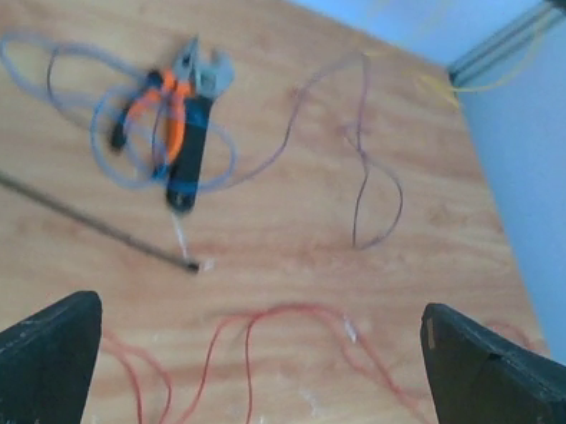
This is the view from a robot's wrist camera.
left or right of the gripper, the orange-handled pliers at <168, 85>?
It's left for the orange-handled pliers at <168, 85>.

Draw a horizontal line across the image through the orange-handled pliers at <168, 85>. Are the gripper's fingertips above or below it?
The gripper's fingertips appear below the orange-handled pliers at <168, 85> in the image.

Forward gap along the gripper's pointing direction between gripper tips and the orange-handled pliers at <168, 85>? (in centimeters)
32.5 cm along the approach axis.

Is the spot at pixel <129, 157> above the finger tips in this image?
Yes.

